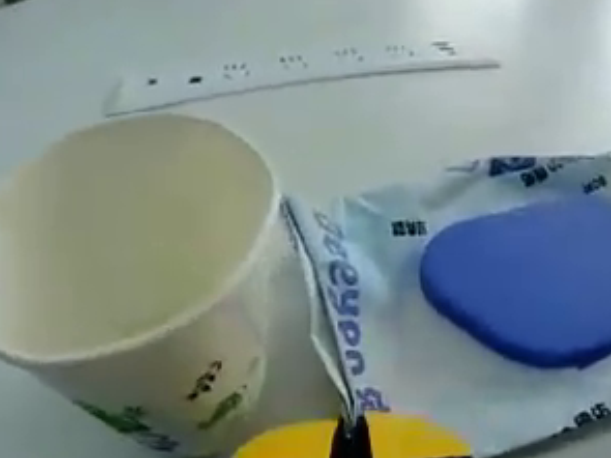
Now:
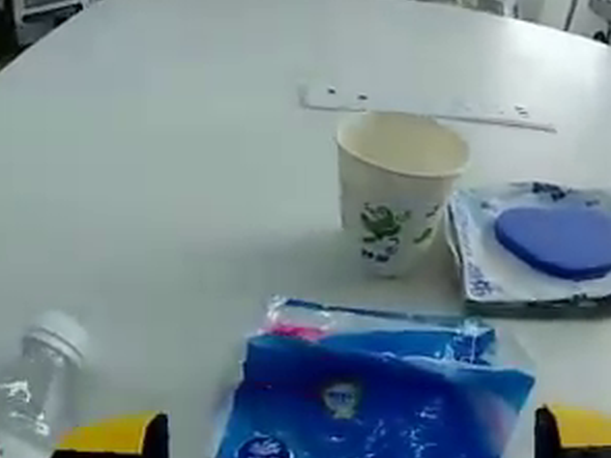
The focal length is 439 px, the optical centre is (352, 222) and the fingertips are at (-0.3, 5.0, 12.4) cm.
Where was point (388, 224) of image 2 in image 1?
[124, 422]
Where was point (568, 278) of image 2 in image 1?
[566, 366]
